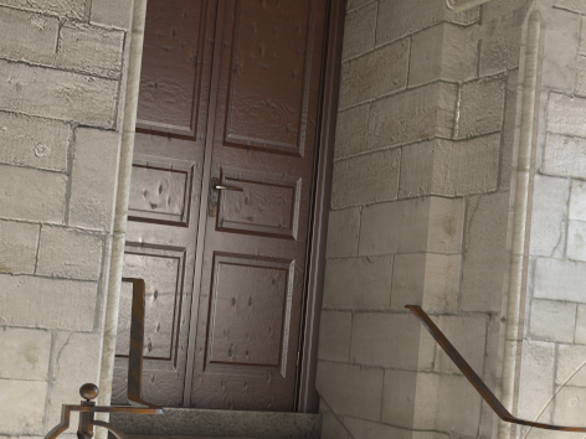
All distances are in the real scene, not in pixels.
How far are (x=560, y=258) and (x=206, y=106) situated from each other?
61.0 inches

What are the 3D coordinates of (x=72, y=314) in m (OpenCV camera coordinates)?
(-0.58, 0.25, 2.88)

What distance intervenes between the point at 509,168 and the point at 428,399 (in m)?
0.85

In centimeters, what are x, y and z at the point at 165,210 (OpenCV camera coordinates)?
(-49, -3, 426)

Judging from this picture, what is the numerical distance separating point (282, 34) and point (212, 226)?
0.84 m

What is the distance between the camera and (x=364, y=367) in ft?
13.5

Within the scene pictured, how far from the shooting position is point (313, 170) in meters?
4.55

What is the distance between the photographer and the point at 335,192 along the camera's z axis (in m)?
4.49

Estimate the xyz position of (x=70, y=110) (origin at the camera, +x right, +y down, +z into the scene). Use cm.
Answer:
(-59, -28, 291)

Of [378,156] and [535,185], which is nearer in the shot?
[535,185]

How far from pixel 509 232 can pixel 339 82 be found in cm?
130

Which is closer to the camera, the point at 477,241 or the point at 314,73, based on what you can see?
the point at 477,241

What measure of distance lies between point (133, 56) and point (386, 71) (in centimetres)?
146

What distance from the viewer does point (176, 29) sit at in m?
4.32

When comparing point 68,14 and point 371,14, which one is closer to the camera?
point 68,14

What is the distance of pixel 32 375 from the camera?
283 centimetres

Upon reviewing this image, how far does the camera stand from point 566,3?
3.63 meters

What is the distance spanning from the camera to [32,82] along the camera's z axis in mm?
2868

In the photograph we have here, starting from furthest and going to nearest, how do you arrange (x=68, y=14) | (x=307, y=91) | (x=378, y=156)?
1. (x=307, y=91)
2. (x=378, y=156)
3. (x=68, y=14)

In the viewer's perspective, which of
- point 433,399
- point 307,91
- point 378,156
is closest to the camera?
point 433,399

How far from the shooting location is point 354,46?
4494 millimetres

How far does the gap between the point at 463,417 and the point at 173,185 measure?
1451 millimetres

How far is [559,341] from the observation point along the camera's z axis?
3.55 metres
